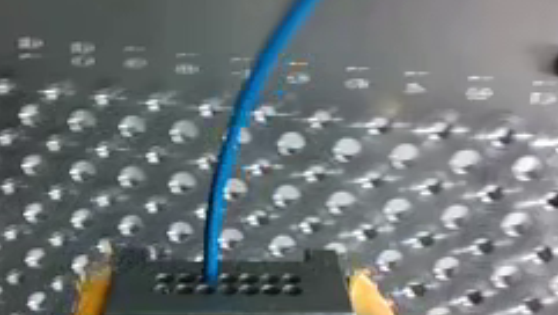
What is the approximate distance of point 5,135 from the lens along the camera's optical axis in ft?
0.872

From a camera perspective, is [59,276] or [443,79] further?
[59,276]

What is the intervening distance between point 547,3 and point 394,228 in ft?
0.290

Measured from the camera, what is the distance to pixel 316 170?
0.255m

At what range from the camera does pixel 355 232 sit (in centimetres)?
26.0

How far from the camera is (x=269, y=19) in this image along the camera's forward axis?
24.3 centimetres

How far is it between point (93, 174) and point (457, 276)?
5.58 inches

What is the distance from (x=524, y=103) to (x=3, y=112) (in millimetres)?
188

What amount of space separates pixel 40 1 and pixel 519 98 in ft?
0.557

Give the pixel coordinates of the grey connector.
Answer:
[228,306]

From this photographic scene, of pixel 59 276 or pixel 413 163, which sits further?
pixel 59 276

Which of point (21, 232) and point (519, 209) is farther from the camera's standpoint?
point (21, 232)

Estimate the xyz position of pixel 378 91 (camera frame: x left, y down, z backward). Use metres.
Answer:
(-0.034, -0.022, -0.245)

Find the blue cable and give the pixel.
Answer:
[235, 135]

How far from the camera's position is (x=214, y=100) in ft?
0.829

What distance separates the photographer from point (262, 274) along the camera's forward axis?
123mm

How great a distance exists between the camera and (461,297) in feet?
0.857

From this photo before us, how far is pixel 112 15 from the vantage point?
0.249m

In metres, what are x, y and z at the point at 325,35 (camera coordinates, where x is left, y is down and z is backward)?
(-0.015, -0.041, -0.243)
